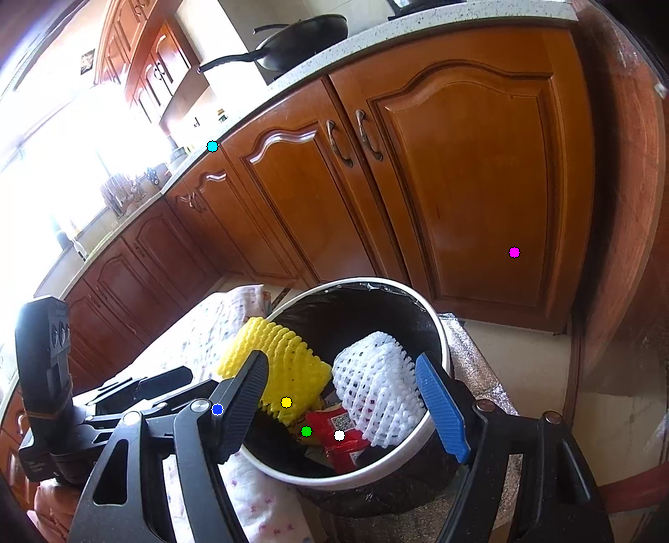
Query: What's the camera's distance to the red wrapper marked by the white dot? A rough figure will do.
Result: Roughly 18 centimeters from the viewpoint.
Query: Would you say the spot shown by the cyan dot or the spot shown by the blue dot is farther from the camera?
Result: The spot shown by the cyan dot.
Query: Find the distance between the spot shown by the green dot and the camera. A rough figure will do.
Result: Roughly 20 centimeters.
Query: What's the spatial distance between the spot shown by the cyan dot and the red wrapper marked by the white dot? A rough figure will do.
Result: It's about 87 centimeters.
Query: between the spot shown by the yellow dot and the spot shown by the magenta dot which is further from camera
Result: The spot shown by the magenta dot is the more distant one.
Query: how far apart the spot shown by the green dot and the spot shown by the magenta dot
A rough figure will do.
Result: About 51 centimeters.
